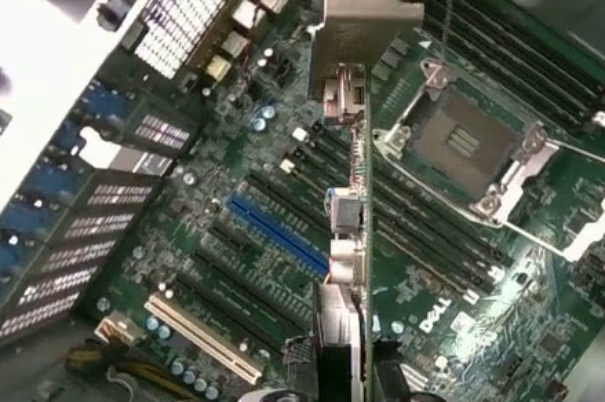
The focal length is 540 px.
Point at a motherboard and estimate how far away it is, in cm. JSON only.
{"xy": [494, 306], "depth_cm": 34.7}
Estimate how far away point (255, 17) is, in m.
0.300
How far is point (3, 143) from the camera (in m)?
0.203
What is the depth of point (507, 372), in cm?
34.7
